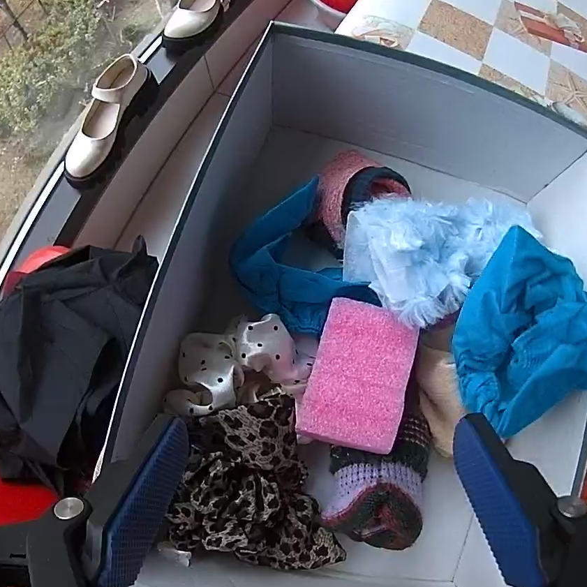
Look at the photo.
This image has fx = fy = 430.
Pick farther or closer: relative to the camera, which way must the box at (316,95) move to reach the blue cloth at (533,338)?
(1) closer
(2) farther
1
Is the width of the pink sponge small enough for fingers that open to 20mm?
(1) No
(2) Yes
1
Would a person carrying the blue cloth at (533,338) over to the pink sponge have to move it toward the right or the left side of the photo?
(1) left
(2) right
1
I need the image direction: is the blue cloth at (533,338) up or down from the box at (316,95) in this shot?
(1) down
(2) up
1
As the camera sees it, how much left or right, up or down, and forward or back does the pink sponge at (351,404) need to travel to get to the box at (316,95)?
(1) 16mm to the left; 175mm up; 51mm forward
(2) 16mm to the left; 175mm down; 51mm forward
1
